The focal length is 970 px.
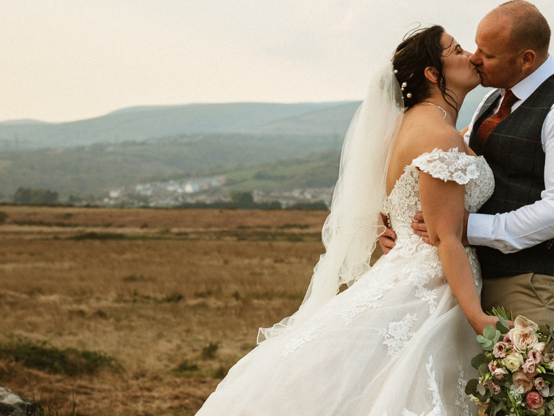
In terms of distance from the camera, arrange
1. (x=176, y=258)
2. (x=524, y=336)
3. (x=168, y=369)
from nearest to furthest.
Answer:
(x=524, y=336) → (x=168, y=369) → (x=176, y=258)

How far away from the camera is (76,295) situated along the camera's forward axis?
89.2 feet

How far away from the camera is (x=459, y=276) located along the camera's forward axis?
5414 millimetres

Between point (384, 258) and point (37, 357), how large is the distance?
1104cm

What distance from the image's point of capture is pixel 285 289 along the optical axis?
28264mm

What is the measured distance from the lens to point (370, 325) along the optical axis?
17.6 feet

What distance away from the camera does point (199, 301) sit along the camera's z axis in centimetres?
2624

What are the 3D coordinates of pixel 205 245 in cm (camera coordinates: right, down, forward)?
(-334, 185, 4806)

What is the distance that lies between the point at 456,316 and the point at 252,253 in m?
37.4

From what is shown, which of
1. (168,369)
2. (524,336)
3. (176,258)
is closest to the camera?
(524,336)

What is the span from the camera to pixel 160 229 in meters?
64.5

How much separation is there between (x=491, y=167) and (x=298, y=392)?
184 centimetres

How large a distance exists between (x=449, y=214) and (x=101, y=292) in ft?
76.5

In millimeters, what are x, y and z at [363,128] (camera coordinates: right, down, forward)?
(567, -511, 6301)

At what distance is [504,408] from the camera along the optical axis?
16.6ft

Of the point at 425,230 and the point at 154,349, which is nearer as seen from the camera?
the point at 425,230

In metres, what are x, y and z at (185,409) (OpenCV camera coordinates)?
(-1.22, 2.73, 13.34)

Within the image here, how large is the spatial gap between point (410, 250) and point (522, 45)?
138 cm

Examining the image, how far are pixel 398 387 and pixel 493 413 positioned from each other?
0.54m

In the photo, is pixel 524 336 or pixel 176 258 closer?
pixel 524 336

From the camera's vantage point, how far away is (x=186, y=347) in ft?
62.8

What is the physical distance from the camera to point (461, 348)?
553 cm

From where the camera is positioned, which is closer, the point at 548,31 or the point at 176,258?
the point at 548,31
